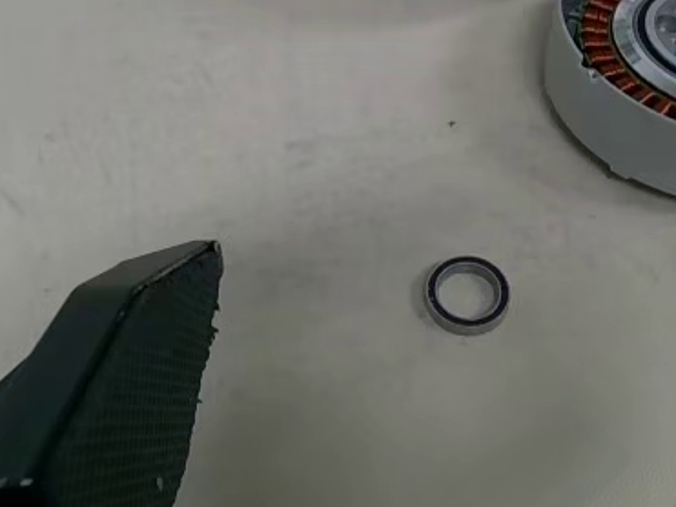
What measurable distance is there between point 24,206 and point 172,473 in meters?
0.131

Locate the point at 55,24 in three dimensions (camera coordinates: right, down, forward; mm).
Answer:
(-91, -74, 234)

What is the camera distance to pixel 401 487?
5.83 inches

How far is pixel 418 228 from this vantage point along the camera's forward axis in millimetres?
185

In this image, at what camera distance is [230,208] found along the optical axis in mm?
191

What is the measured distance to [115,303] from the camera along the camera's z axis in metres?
0.076

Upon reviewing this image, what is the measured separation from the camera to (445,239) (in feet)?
0.599

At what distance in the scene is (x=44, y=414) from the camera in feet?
0.209

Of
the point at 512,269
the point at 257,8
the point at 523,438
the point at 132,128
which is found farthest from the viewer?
the point at 257,8

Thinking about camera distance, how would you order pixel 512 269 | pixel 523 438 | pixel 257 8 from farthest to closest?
pixel 257 8 → pixel 512 269 → pixel 523 438

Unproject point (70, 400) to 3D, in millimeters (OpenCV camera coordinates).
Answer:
(-23, 13, 65)

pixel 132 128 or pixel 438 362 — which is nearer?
pixel 438 362

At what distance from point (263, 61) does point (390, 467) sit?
13.0 centimetres

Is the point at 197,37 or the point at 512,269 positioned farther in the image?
the point at 197,37

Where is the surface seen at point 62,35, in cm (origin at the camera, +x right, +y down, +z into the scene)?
(-8.7, -7.0, 23.1)

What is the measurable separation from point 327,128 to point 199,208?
43 millimetres

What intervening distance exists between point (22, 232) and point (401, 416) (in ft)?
0.352

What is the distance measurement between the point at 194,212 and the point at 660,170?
0.399 ft

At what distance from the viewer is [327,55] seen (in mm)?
221

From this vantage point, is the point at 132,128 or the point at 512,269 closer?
the point at 512,269

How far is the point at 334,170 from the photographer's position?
0.644ft

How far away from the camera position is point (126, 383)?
0.073 m

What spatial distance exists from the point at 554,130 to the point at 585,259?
0.045m
